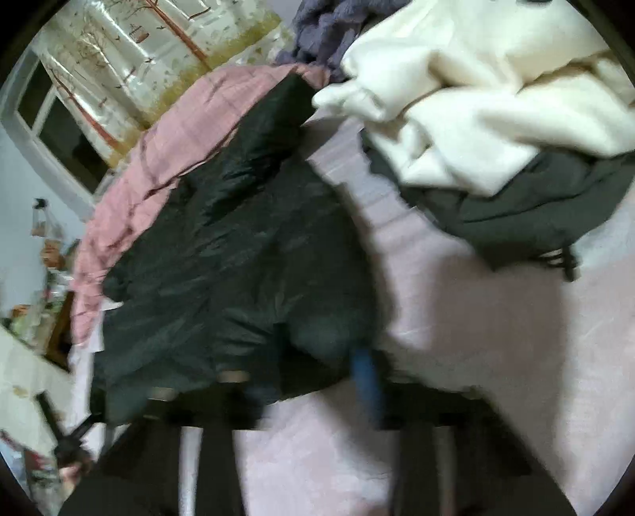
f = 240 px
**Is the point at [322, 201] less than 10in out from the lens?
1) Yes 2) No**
1)

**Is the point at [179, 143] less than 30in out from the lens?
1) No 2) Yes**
2)

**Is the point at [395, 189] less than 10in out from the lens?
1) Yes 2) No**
1)

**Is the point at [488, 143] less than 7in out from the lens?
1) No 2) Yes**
2)

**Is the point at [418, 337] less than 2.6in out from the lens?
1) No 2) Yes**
1)

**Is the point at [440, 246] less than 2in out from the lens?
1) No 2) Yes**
1)

